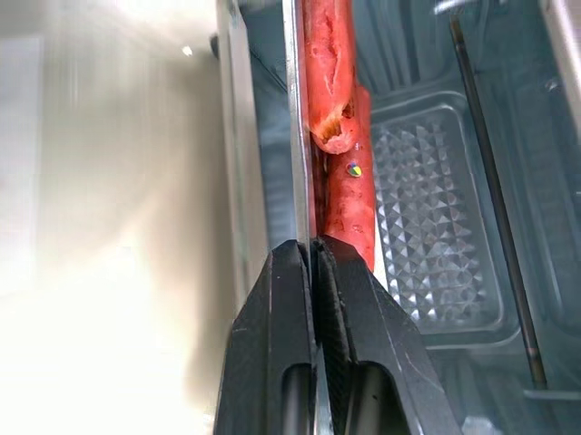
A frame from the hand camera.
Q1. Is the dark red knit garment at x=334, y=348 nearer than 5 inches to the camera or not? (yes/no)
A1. No dark red knit garment visible

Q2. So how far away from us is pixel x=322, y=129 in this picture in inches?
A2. 4.1 inches

